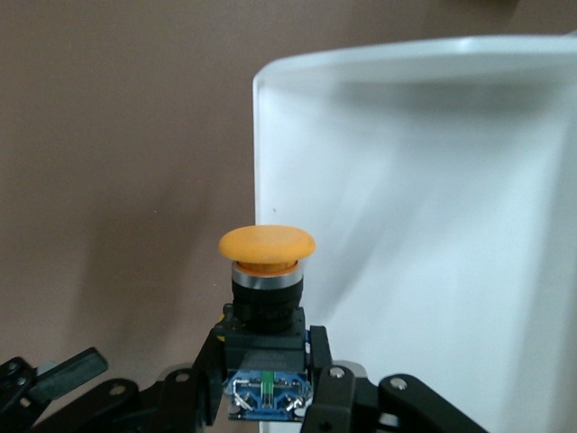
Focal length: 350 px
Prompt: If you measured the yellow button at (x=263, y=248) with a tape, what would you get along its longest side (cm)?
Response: 3.7 cm.

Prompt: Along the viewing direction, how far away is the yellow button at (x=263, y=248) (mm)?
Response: 133 mm.

